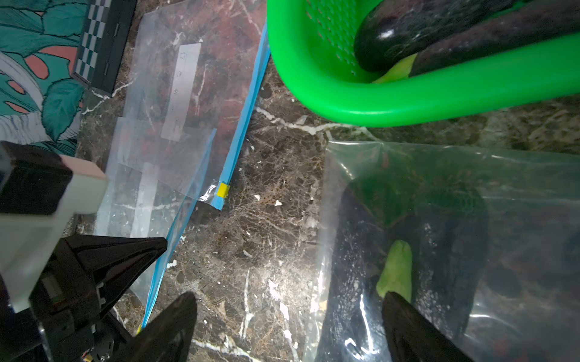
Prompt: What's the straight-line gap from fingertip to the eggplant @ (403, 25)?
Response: approx. 0.166 meters

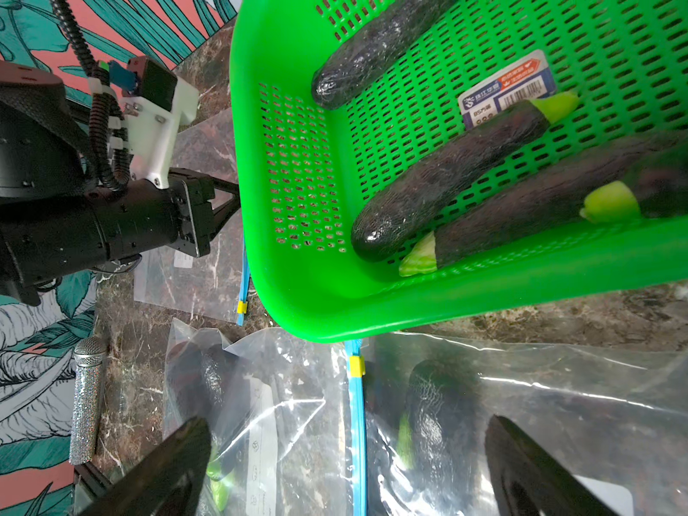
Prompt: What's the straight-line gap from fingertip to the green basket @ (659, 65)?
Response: approx. 0.240 meters

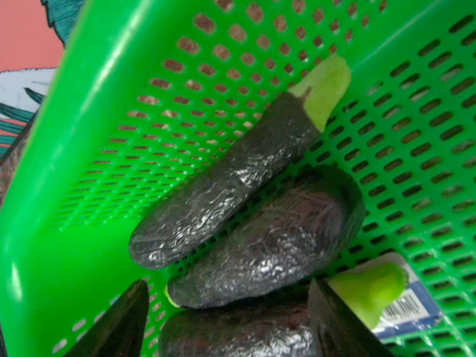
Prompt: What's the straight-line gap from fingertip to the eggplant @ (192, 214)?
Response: approx. 0.045 meters

